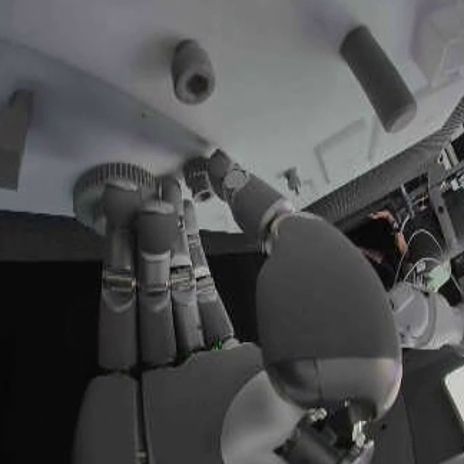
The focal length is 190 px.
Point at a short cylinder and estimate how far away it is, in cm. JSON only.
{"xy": [194, 69], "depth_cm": 4.7}
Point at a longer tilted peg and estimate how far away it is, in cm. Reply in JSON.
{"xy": [375, 76], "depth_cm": 5.4}
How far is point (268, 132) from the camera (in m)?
0.121
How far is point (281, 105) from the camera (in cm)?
9.6
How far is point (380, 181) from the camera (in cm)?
38.2
